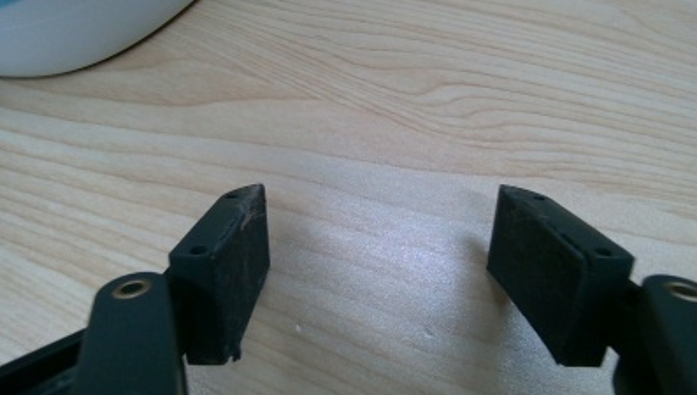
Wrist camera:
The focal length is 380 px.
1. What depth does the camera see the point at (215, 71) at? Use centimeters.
14.2 cm
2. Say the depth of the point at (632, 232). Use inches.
4.4 in
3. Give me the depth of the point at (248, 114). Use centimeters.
13.2 cm
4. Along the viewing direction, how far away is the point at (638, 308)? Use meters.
0.060 m
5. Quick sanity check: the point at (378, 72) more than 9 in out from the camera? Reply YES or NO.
NO
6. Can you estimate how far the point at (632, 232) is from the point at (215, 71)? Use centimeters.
14.9 cm
